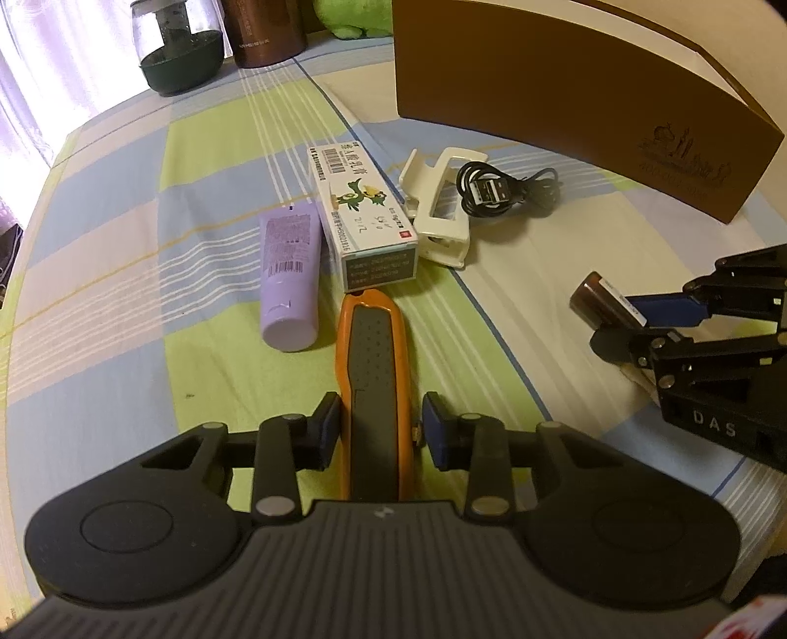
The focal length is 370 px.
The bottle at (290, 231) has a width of 0.03 meters.
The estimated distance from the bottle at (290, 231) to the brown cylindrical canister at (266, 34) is 0.37 meters.
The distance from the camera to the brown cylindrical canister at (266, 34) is 0.36 meters.
